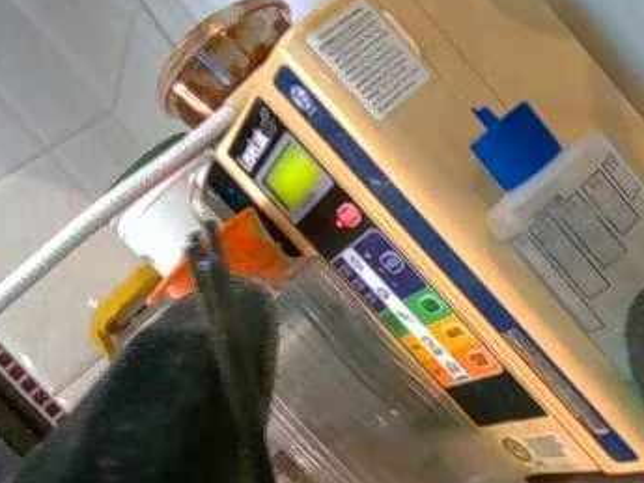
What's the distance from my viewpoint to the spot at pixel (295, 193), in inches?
16.5 in
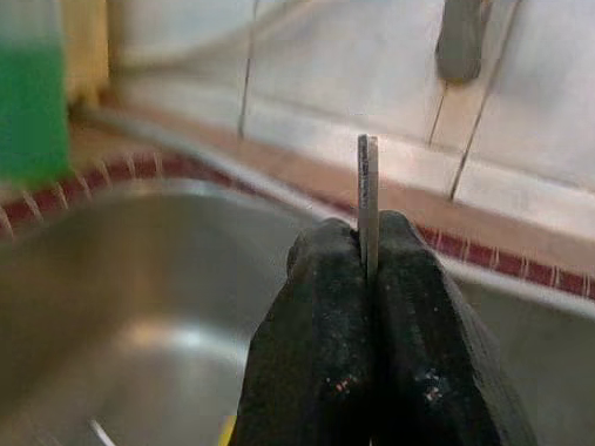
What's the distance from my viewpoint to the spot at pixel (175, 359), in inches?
14.3 in
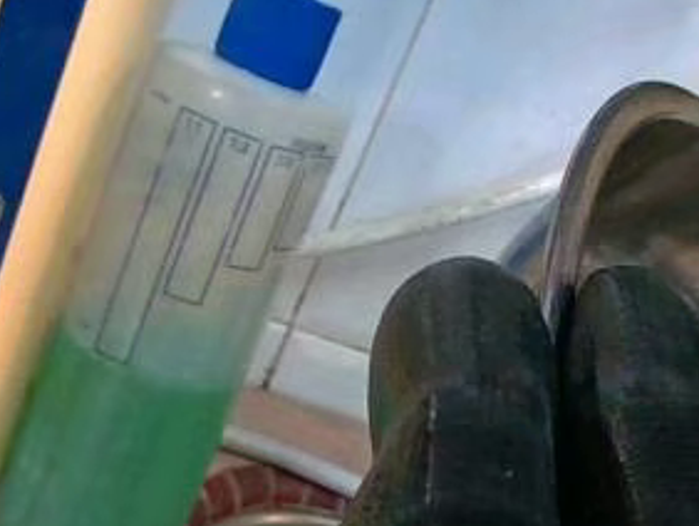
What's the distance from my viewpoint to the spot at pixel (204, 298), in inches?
11.5 in
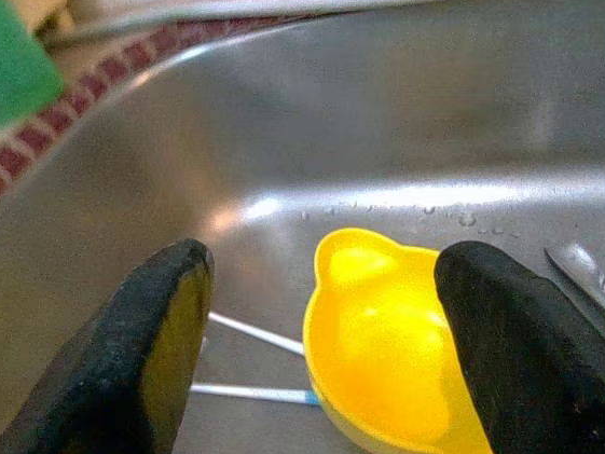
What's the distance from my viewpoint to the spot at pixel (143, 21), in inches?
11.6 in
